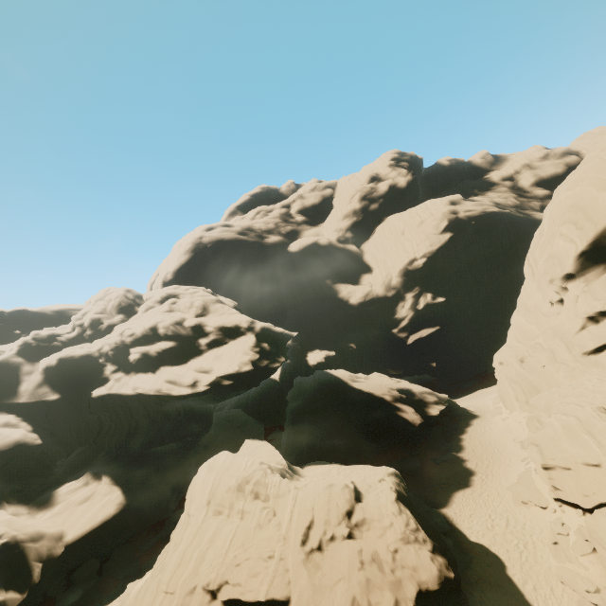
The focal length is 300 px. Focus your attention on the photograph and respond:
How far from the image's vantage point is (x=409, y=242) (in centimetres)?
6919

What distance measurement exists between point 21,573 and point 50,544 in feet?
7.86

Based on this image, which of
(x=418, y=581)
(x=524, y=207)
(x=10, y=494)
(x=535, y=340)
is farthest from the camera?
(x=524, y=207)

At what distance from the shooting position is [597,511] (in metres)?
16.6

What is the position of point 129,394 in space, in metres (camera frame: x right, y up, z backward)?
(-18.44, -9.70, -32.16)

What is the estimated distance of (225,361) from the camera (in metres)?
31.4

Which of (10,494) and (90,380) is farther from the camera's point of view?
(90,380)

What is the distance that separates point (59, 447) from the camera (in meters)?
32.9

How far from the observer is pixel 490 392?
52.8 metres

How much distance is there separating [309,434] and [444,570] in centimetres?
2363

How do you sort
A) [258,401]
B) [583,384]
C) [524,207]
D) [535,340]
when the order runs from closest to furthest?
[583,384] → [535,340] → [258,401] → [524,207]

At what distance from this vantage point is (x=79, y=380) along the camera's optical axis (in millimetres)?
35875

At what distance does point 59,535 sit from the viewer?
22766 mm

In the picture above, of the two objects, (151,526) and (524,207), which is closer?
(151,526)

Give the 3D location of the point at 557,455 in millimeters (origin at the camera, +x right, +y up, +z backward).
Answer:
(15746, -9471, -18766)

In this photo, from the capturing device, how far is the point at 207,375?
29828mm

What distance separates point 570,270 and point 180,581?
34551 mm

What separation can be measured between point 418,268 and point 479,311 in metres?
15.2

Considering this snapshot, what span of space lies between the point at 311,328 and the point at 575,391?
51.2 meters

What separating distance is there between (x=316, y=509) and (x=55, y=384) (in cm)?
3510

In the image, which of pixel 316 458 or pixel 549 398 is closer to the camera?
pixel 549 398

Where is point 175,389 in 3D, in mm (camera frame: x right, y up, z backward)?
(-12360, -8408, -29406)

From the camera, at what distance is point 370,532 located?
14773 mm
